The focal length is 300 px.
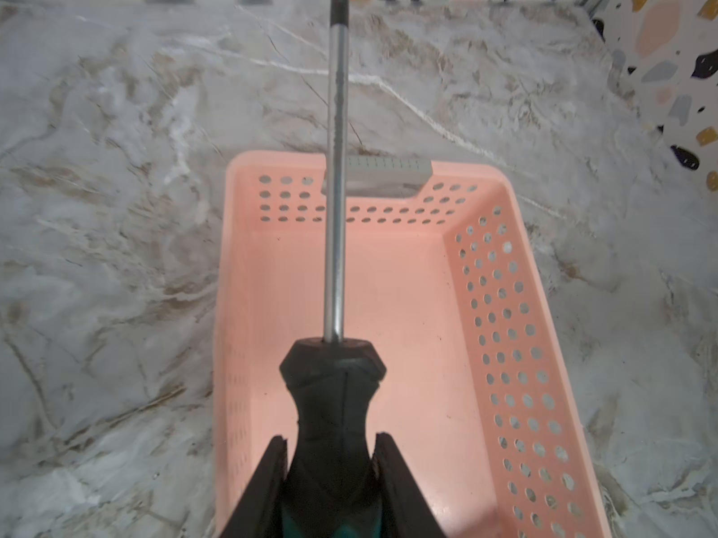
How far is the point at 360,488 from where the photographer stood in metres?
0.070

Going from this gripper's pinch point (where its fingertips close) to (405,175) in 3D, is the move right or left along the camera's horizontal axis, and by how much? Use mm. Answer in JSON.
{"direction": "right", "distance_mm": 42}

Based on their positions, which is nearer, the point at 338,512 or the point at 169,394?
the point at 338,512

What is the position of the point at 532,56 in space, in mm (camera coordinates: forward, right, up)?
(452, 236, 274)

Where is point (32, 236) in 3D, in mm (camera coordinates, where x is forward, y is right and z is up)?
(204, -246, 23)

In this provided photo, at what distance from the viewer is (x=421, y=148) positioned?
1.127 ft

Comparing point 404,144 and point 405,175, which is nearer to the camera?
point 405,175

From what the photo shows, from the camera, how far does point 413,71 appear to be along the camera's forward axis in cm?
37.8

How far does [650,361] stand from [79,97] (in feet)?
1.964

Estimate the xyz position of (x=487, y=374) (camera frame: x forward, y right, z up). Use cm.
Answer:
(25.8, 10.4, -8.1)

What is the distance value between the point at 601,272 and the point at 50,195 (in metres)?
0.530

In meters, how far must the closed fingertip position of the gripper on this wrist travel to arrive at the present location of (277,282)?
0.168

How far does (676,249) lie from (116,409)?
601 millimetres

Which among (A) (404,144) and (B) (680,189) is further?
(B) (680,189)

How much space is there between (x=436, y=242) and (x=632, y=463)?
25.7 centimetres

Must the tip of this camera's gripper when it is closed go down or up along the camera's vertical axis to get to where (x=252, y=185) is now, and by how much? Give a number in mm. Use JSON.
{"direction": "up", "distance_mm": 105}

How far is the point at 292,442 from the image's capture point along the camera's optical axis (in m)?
0.212

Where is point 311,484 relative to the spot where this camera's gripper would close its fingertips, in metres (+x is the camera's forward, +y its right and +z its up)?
(-0.021, -0.001, 0.004)

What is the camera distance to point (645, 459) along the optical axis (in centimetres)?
30.3

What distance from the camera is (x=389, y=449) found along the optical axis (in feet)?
0.250

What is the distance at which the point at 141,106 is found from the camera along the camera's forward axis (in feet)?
0.856

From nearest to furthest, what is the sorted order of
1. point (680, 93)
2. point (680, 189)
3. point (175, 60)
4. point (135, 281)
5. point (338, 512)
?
1. point (338, 512)
2. point (135, 281)
3. point (175, 60)
4. point (680, 189)
5. point (680, 93)

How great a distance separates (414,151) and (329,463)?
320 millimetres

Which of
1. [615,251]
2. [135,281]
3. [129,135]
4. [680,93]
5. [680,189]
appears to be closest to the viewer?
[135,281]

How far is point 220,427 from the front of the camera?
13.7 centimetres

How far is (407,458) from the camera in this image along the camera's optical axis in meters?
0.236

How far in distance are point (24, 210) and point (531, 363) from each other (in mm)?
389
